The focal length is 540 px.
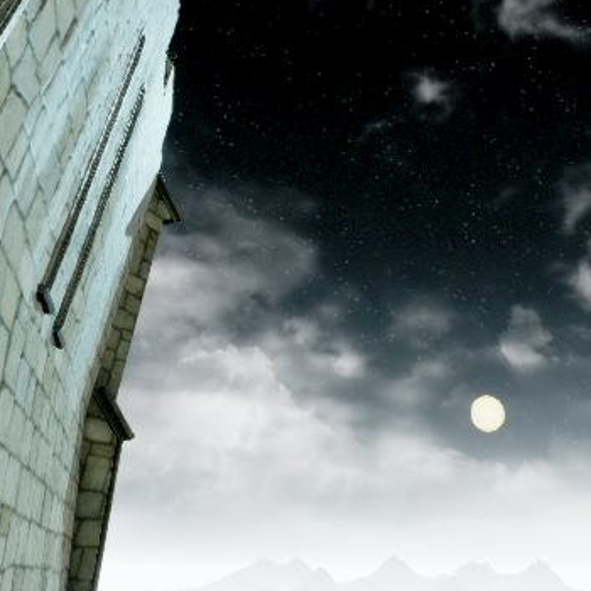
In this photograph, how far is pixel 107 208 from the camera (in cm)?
722

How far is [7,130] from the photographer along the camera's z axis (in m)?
3.57

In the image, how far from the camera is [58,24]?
3902 millimetres

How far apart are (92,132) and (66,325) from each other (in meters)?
2.20

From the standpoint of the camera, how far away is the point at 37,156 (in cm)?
422

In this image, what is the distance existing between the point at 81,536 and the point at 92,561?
43cm

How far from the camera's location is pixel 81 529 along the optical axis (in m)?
9.24

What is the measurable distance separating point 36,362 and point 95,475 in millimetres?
4804

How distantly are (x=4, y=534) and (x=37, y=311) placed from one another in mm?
1683

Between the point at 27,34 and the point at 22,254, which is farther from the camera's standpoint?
the point at 22,254

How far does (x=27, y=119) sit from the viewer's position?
385cm

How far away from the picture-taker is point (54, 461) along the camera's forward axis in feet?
22.5

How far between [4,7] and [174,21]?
255 inches

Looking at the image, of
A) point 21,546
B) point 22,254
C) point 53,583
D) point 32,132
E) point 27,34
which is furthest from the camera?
point 53,583

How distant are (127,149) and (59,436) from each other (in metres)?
3.61

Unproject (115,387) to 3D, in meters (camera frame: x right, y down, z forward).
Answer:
(-2.93, 1.39, 10.01)

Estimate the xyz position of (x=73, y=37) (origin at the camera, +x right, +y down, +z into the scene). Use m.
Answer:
(-1.69, -2.02, 4.25)

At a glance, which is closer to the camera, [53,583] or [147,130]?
[53,583]

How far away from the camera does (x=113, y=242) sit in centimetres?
826

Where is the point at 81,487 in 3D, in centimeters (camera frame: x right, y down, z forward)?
(-311, 273, 931)

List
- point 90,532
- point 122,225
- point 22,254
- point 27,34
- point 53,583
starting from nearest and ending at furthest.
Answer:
point 27,34 → point 22,254 → point 53,583 → point 122,225 → point 90,532

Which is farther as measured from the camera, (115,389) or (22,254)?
(115,389)

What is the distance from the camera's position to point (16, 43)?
333cm
